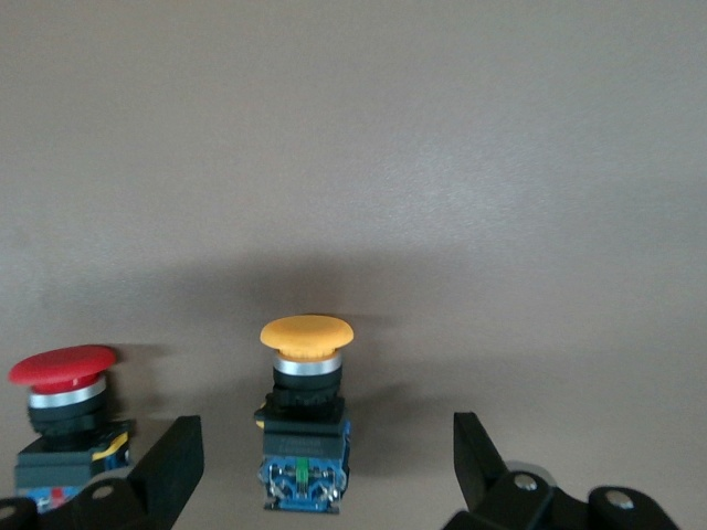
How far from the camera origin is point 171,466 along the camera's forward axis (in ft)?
0.411

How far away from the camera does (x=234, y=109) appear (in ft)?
0.637

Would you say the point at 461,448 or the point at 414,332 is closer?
the point at 461,448

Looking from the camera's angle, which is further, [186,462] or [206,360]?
[206,360]

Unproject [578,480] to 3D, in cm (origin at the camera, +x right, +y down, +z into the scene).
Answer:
(10.5, 10.1, 20.0)

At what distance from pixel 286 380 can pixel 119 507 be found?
87mm

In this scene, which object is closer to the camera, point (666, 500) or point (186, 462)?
point (186, 462)

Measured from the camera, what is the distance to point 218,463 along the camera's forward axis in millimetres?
208

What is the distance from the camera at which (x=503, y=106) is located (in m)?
0.189

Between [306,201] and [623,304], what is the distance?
152 mm

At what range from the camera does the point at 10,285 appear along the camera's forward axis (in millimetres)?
205

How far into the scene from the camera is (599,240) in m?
0.192

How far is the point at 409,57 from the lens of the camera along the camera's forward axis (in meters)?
0.190

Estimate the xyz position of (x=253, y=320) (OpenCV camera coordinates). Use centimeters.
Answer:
(-4.8, 2.5, 20.2)

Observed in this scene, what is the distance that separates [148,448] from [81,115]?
163mm

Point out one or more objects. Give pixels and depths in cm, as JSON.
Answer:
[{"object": "yellow button", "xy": [306, 409], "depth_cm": 18.2}]

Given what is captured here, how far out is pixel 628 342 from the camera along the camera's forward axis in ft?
0.638

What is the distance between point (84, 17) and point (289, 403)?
198mm
